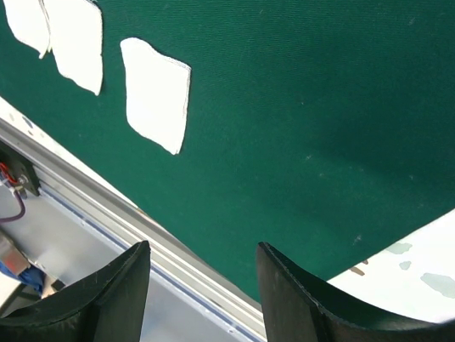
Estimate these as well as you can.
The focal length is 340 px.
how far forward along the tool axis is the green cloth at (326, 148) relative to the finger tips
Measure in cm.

4.6 cm

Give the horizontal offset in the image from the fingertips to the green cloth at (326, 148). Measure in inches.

right by 2.4 in

